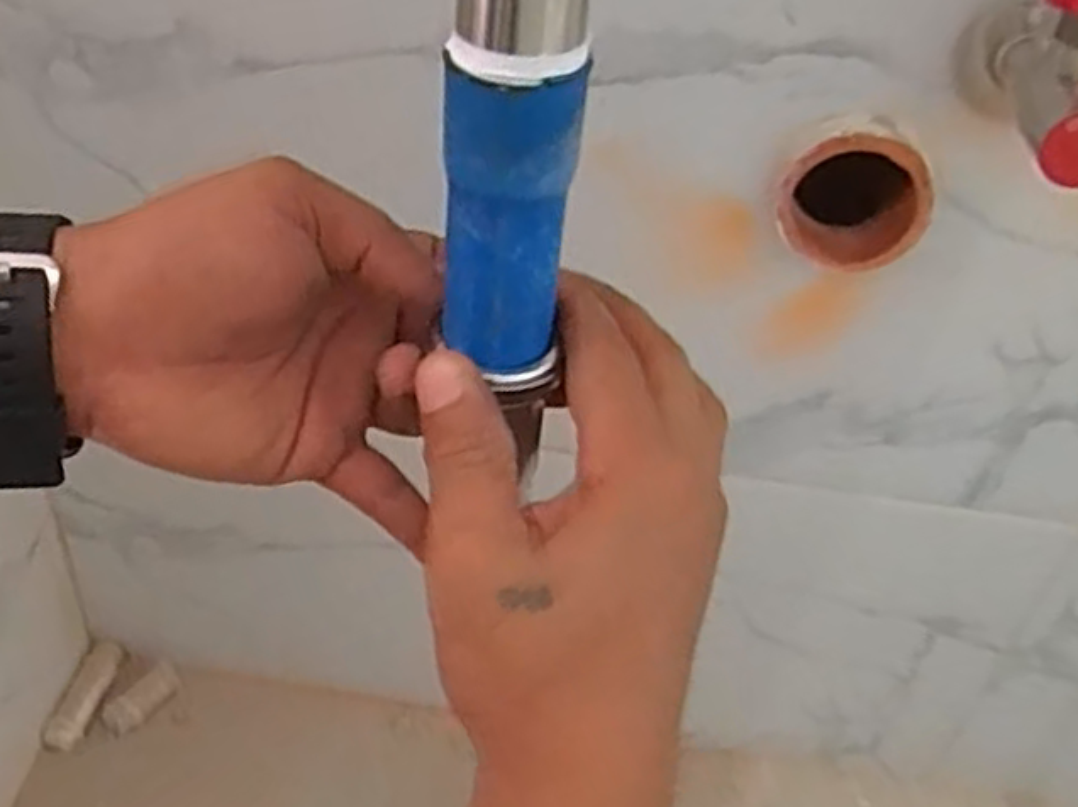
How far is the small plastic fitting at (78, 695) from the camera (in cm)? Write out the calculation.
Edge pixels: (112, 641), (54, 750)
True span ≈ 8.2 cm
Span in the image = √((112 - 54)² + (750 - 641)²) = 123 px
Focal length ≈ 1070 px
Depth = focal length · true span / span in the image = 1070 · 8.2 / 123 = 71.3 cm
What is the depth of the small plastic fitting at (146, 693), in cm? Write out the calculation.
Edge pixels: (106, 727), (175, 670)
True span ≈ 6.0 cm
Span in the image = √((175 - 106)² + (727 - 670)²) = 89 px
Depth = focal length · true span / span in the image = 1070 · 6.0 / 89 = 72.1 cm
